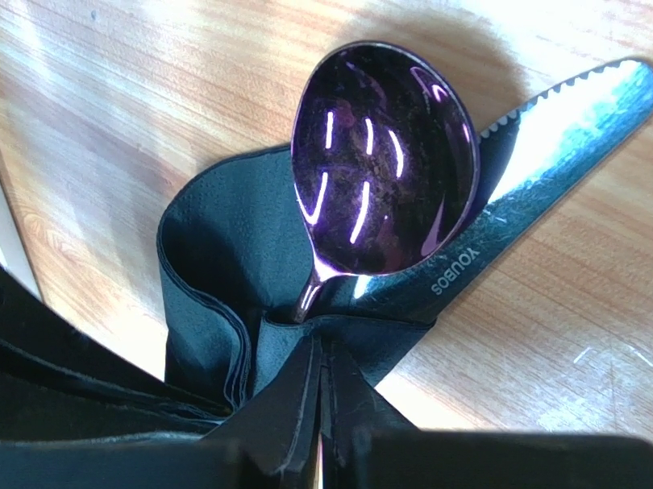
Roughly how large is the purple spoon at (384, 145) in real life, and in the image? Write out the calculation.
True size ≈ 4.3 cm
Edges: (377, 43), (393, 272)
Apparent size = √((393 - 377)² + (272 - 43)²) = 230 px
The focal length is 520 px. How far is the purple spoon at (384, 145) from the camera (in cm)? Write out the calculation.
Distance = focal length · true size / apparent size = 520 · 4.3 / 230 = 9.7 cm
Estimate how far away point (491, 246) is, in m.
0.102
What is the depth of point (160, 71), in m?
0.140
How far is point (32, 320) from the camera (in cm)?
15.6
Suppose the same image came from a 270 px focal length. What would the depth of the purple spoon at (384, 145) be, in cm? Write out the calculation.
Distance = focal length · true size / apparent size = 270 · 4.3 / 230 = 5.0 cm
